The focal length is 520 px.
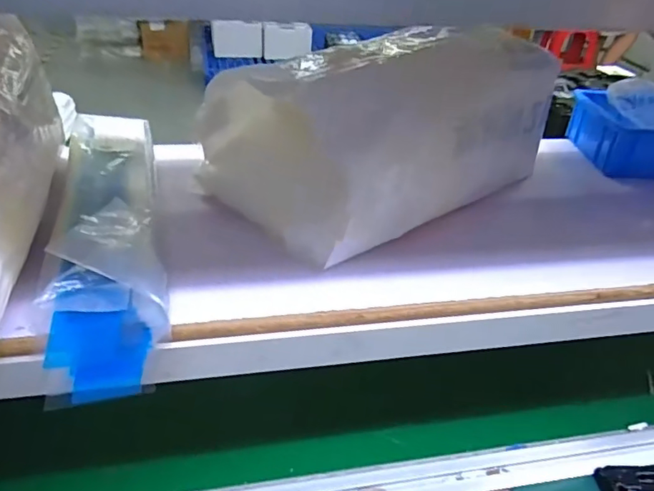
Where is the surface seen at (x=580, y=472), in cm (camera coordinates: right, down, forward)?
(27.2, 24.3, 55.7)

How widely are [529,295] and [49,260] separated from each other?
38.4 cm

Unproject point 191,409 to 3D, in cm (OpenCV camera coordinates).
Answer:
(-16.8, 20.4, 64.4)

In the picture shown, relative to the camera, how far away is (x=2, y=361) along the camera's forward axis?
34.9 cm

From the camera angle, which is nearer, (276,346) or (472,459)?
(276,346)

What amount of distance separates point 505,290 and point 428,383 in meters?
0.354

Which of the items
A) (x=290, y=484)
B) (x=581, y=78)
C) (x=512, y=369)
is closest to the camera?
(x=290, y=484)

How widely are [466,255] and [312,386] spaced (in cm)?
32.9

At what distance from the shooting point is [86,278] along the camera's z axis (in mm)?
371

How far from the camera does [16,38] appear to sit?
1.538 feet

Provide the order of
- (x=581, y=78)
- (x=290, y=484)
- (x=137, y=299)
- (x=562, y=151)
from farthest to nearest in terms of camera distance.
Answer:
1. (x=581, y=78)
2. (x=562, y=151)
3. (x=290, y=484)
4. (x=137, y=299)

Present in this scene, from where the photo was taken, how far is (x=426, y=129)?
1.405 feet

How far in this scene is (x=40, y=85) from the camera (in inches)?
17.85

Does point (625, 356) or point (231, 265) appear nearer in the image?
point (231, 265)

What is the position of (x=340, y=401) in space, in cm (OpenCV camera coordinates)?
(1.8, 21.6, 71.7)

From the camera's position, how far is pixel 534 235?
1.642 ft

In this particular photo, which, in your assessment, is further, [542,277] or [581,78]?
[581,78]

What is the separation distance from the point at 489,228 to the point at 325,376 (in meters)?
0.325

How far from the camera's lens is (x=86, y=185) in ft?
1.567

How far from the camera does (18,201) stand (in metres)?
0.379

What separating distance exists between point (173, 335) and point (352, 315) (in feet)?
0.440

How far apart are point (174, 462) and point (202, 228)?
329 millimetres

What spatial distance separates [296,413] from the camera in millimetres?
693
